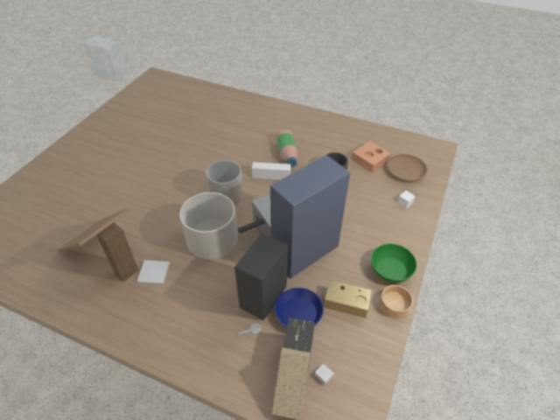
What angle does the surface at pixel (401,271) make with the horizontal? Roughly 1°.
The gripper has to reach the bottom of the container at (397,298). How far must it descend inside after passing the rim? Roughly 1 in.
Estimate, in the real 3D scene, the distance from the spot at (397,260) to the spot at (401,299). Roughly 5 in.
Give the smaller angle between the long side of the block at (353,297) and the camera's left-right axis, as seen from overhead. Roughly 16°.
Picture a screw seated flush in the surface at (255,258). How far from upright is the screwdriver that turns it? Roughly 0°.
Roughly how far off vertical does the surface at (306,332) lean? Roughly 90°.
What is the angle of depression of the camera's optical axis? Roughly 47°.
